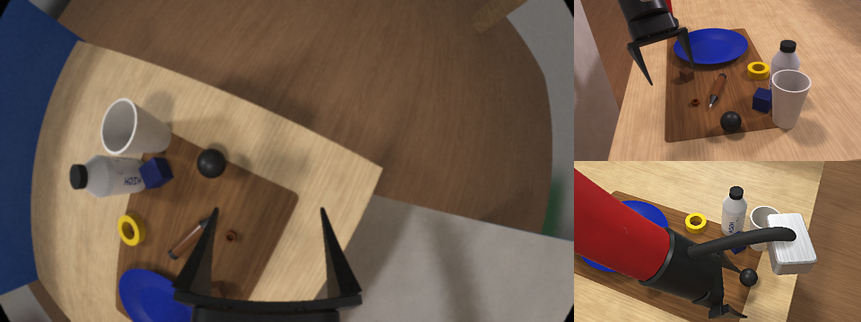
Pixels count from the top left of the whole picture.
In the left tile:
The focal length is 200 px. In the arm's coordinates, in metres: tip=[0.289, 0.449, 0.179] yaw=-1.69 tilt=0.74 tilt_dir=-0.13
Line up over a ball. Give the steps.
Ball: at (210, 163)
Spot straight below the gripper: (274, 189)
Error right in the picture ~ -0.077 m
Error up in the picture ~ 0.035 m
Picture right, in the arm's axes = (cos(yaw), sin(yaw)) = (cos(-1.69), sin(-1.69)) = (-0.119, -0.993)
Picture up, in the arm's axes = (-sin(yaw), cos(yaw)) = (0.993, -0.119)
Move = error right * picture right + error up * picture up = -0.077 * (-0.119, -0.993) + 0.035 * (0.993, -0.119) = (0.044, 0.072) m
Goal = tip + move = (0.289, 0.449) + (0.044, 0.072) = (0.333, 0.521) m
Length of the move = sqrt(0.044**2 + 0.072**2) = 0.084 m
Already lined up (within 0.02 m)? 0.084 >= 0.02, so no
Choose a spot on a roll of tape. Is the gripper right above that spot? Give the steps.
Roll of tape: at (127, 231)
Spot straight below the gripper: (274, 189)
Error right in the picture ~ -0.261 m
Error up in the picture ~ -0.082 m
Picture right, in the arm's axes = (cos(yaw), sin(yaw)) = (cos(-1.69), sin(-1.69)) = (-0.119, -0.993)
Picture up, in the arm's axes = (-sin(yaw), cos(yaw)) = (0.993, -0.119)
Move = error right * picture right + error up * picture up = -0.261 * (-0.119, -0.993) + (-0.082) * (0.993, -0.119) = (-0.050, 0.269) m
Goal = tip + move = (0.289, 0.449) + (-0.050, 0.269) = (0.239, 0.718) m
Length of the move = sqrt((-0.050)**2 + 0.269**2) = 0.274 m
Lined up (within 0.02 m)? 0.274 >= 0.02, so no
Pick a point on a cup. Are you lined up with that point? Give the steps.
Cup: at (123, 128)
Spot straight below the gripper: (274, 189)
Error right in the picture ~ -0.209 m
Error up in the picture ~ 0.084 m
Picture right, in the arm's axes = (cos(yaw), sin(yaw)) = (cos(-1.69), sin(-1.69)) = (-0.119, -0.993)
Picture up, in the arm's axes = (-sin(yaw), cos(yaw)) = (0.993, -0.119)
Move = error right * picture right + error up * picture up = -0.209 * (-0.119, -0.993) + 0.084 * (0.993, -0.119) = (0.108, 0.198) m
Goal = tip + move = (0.289, 0.449) + (0.108, 0.198) = (0.397, 0.647) m
Length of the move = sqrt(0.108**2 + 0.198**2) = 0.226 m
Lined up (within 0.02 m)? 0.226 >= 0.02, so no
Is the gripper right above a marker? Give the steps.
Marker: at (187, 240)
Spot straight below the gripper: (274, 189)
Error right in the picture ~ -0.126 m
Error up in the picture ~ -0.074 m
Picture right, in the arm's axes = (cos(yaw), sin(yaw)) = (cos(-1.69), sin(-1.69)) = (-0.119, -0.993)
Picture up, in the arm's axes = (-sin(yaw), cos(yaw)) = (0.993, -0.119)
Move = error right * picture right + error up * picture up = -0.126 * (-0.119, -0.993) + (-0.074) * (0.993, -0.119) = (-0.058, 0.134) m
Goal = tip + move = (0.289, 0.449) + (-0.058, 0.134) = (0.231, 0.583) m
Length of the move = sqrt((-0.058)**2 + 0.134**2) = 0.146 m
Lined up (within 0.02 m)? 0.146 >= 0.02, so no
